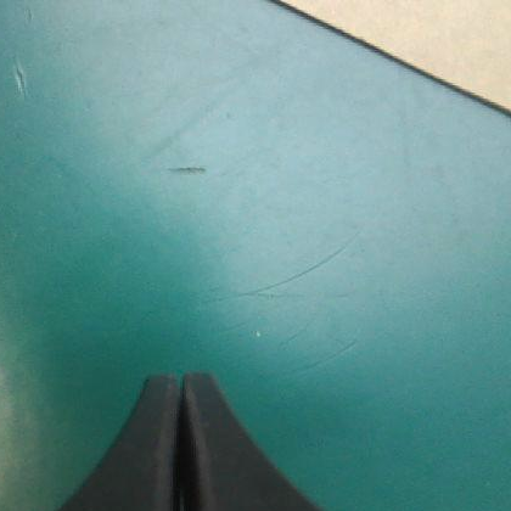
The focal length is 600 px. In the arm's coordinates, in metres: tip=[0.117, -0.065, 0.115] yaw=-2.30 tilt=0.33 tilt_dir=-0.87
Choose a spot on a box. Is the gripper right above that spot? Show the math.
Box: at (484, 50)
Going straight down, the gripper lands at: (174, 380)
Offset right in the image ≈ 0.080 m
Offset up in the image ≈ 0.081 m
Image right, in the arm's axes = (cos(yaw), sin(yaw)) = (cos(-2.30), sin(-2.30)) = (-0.666, -0.746)
Image up, in the arm's axes = (-sin(yaw), cos(yaw)) = (0.746, -0.666)
Move = offset right × image right + offset up × image up = 0.080 × (-0.666, -0.746) + 0.081 × (0.746, -0.666) = (0.007, -0.114) m
Target = tip + move = (0.117, -0.065) + (0.007, -0.114) = (0.124, -0.179) m
Length of the move = √(0.007² + (-0.114)²) = 0.114 m
Lined up (within 0.02 m)? 0.114 ≥ 0.02, so no
